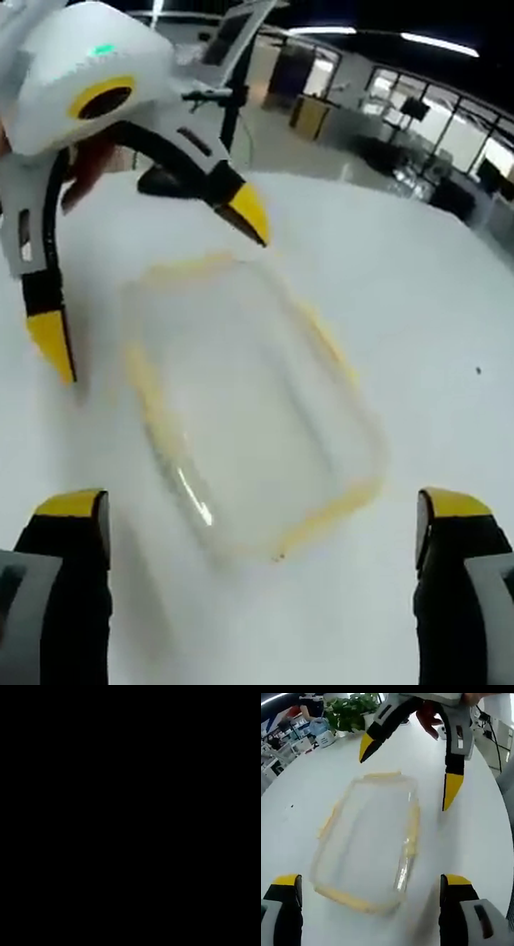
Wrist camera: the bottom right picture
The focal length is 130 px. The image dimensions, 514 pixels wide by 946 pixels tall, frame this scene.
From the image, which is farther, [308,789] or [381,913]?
[308,789]

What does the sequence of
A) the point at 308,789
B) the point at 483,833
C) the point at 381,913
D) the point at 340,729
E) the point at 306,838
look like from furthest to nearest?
the point at 340,729
the point at 308,789
the point at 306,838
the point at 483,833
the point at 381,913

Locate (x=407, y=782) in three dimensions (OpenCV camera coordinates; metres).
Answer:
(0.046, -0.084, 0.273)

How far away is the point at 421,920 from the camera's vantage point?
12.3cm

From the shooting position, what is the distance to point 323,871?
0.611 feet

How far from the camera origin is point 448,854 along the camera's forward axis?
0.559 feet

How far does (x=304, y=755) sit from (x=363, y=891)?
99.3cm

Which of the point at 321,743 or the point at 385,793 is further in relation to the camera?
the point at 321,743

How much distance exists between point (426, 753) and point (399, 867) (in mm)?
339

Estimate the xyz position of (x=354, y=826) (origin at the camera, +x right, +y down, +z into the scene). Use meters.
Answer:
(-0.061, 0.014, 0.229)

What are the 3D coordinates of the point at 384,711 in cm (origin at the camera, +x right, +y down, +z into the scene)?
(0.0, -14.8, 12.4)

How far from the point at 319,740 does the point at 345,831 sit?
707mm

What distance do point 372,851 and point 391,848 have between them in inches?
1.21

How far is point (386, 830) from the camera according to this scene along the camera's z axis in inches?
8.41

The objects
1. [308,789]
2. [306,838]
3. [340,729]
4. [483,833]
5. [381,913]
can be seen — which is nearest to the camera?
[381,913]

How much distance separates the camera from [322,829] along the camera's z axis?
0.241 m

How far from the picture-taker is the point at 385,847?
0.197 m

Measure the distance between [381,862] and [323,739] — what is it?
2.552ft

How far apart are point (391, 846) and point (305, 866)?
174 mm

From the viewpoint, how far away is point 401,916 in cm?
13.2

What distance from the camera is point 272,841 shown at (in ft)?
0.821

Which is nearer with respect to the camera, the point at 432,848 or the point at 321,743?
the point at 432,848

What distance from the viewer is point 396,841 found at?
0.654 feet
